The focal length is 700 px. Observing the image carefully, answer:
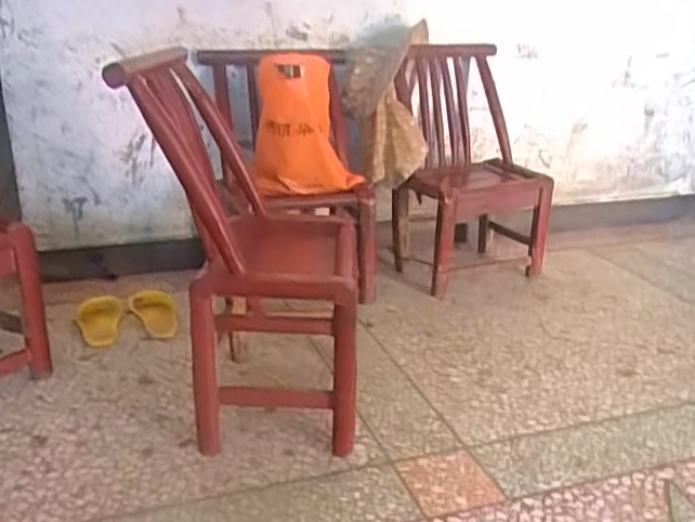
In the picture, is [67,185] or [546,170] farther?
[546,170]

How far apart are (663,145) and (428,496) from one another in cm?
167.3

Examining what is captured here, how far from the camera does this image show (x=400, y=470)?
1.201m

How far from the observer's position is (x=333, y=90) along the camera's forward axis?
195.1 centimetres

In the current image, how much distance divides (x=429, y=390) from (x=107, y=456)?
63.1 centimetres

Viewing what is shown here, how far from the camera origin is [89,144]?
5.892 feet

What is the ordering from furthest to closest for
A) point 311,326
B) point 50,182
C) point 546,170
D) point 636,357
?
point 546,170 → point 50,182 → point 636,357 → point 311,326

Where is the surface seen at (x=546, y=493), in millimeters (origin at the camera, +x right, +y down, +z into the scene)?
(328, 384, 1159)

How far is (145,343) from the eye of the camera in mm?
1573

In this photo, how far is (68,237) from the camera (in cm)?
187.2

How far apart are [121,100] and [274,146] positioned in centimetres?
40.6

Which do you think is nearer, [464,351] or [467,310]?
[464,351]

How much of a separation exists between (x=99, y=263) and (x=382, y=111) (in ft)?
2.815

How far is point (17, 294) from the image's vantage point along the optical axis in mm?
1382

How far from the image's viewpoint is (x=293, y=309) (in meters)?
1.156

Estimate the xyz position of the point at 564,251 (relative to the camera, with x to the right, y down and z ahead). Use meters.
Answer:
(0.683, -0.029, 2.208)

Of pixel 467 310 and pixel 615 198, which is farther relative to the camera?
pixel 615 198

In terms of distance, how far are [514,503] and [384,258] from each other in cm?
103.5

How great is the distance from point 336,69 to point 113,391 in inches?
43.50

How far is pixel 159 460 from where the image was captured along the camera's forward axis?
3.953 ft

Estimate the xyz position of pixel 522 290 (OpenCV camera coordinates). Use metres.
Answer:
(0.502, 0.086, 2.015)

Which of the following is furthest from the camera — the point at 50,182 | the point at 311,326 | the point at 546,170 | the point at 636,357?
the point at 546,170

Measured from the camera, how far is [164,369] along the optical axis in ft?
4.891
